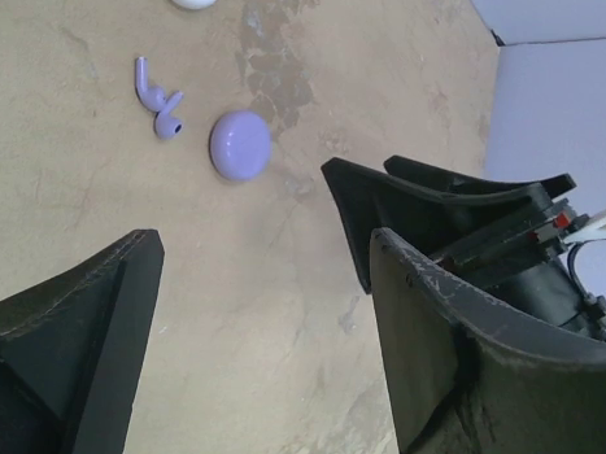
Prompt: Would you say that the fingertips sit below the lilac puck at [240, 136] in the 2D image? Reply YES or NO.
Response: YES

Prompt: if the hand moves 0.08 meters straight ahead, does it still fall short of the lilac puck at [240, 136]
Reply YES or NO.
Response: YES

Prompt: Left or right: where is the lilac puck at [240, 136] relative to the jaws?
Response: left

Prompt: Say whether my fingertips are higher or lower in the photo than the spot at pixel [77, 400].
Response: higher

